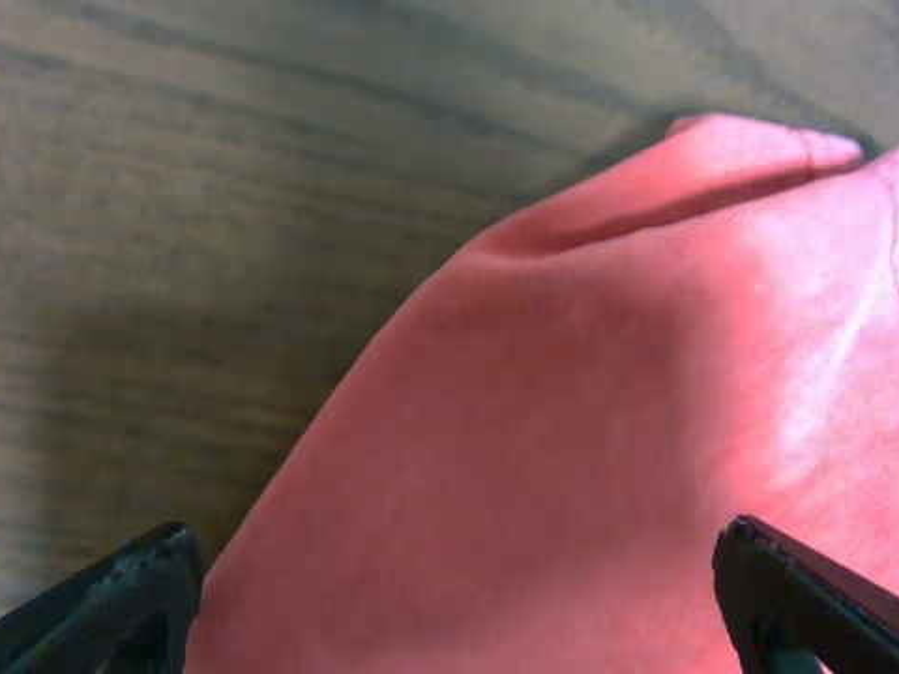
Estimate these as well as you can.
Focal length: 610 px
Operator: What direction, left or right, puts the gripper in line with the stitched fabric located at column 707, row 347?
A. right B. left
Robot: A
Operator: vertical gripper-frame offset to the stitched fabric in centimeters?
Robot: up by 1.3 centimeters
